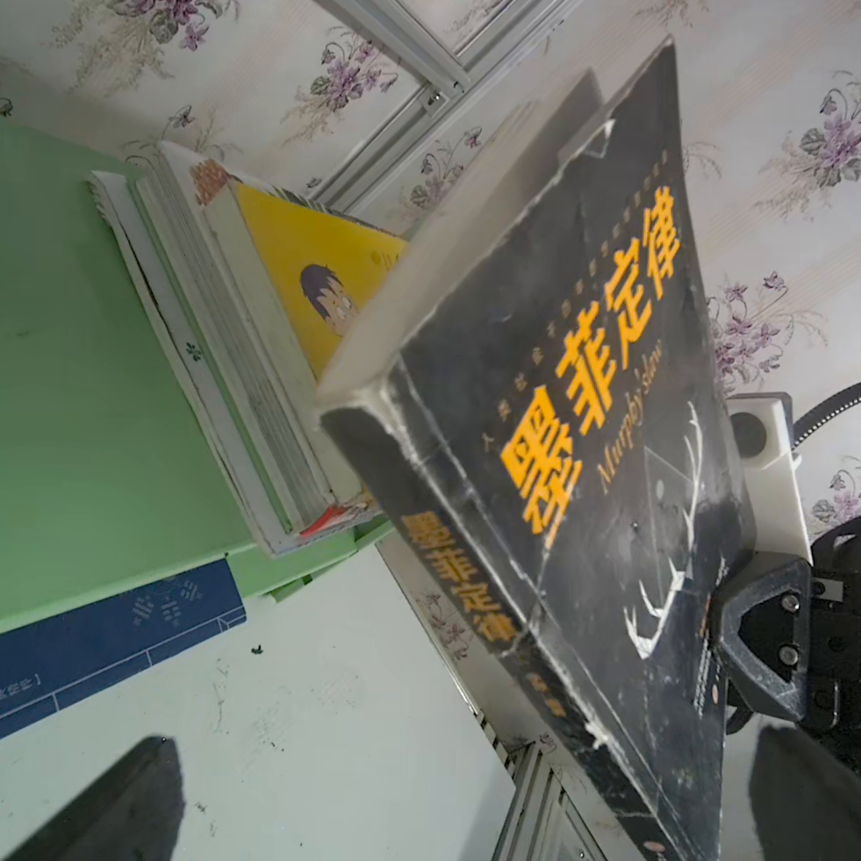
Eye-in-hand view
Report fingertip-to-cartoon man at (315, 271) range. Measure in millimetres. Roughly is fine. Digits only. 240
Distance from the jaw tips to the navy book at (33, 682) along the approach axis in millimetres? Roughly is fine. Digits only. 131
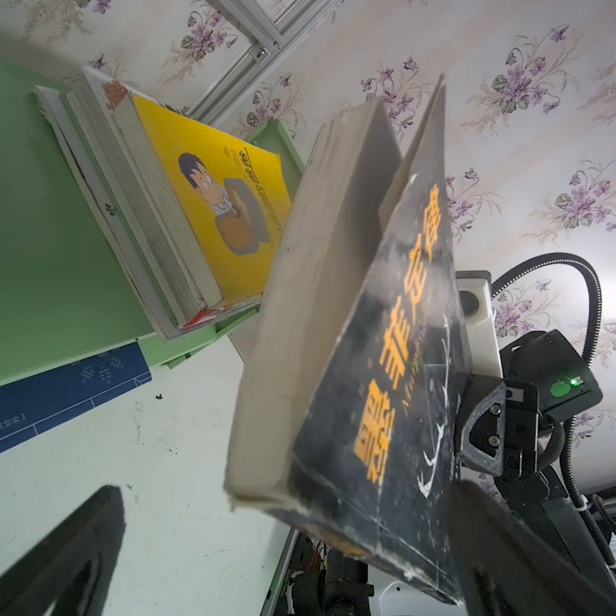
Report fingertip-to-navy book at (16, 410) range. Measure in millimetres. Roughly is fine. Digits only. 262
Distance from the jaw tips to the yellow book at (224, 203) along the approach axis in millimetres? Roughly is fine. Digits only. 220
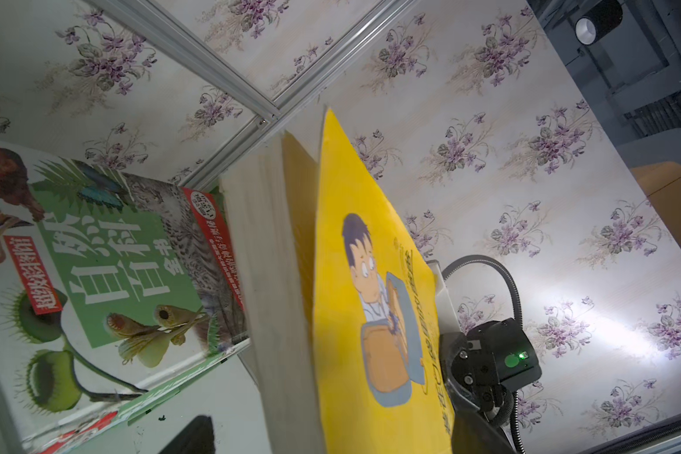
Report fingertip-to-green-and-red nature book at (104, 273) range. Measure in millimetres. Roughly is fine. Digits only. 198
